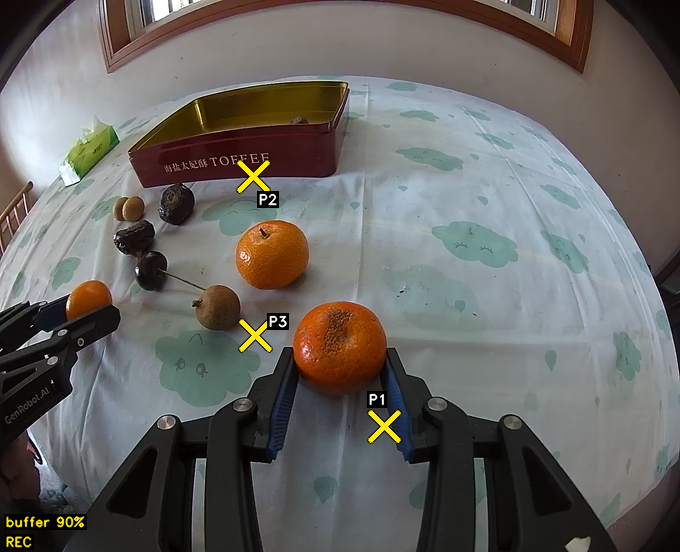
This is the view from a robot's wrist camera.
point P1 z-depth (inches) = 4.4
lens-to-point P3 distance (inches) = 5.4
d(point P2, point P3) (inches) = 6.1
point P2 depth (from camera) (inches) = 8.6
